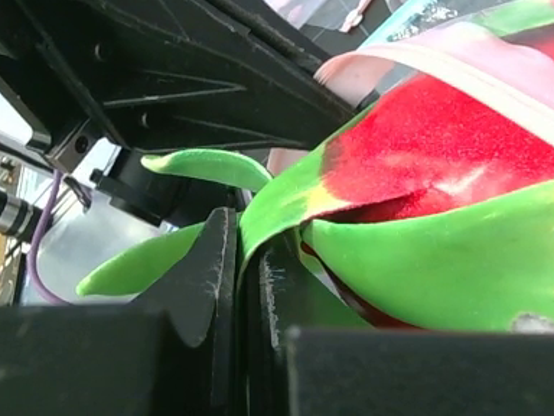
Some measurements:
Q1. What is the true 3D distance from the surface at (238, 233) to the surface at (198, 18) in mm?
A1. 60 mm

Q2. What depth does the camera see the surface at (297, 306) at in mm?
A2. 84 mm

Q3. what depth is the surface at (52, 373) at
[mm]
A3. 32 mm

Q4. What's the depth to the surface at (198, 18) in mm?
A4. 142 mm

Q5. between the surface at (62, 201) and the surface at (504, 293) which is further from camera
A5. the surface at (62, 201)

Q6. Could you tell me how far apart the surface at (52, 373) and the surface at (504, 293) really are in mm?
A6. 73 mm

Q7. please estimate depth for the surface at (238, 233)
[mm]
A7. 120 mm

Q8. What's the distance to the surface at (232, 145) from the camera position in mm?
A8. 174 mm

